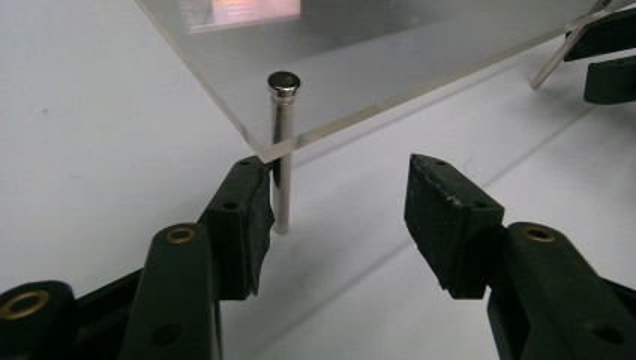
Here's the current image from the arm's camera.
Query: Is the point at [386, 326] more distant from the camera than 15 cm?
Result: No.
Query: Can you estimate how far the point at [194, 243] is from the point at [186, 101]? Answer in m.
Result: 0.108
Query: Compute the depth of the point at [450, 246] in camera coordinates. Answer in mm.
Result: 79
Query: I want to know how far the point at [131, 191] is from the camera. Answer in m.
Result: 0.126
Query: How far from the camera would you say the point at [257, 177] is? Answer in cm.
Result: 8.5
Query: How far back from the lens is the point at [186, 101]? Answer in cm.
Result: 15.4
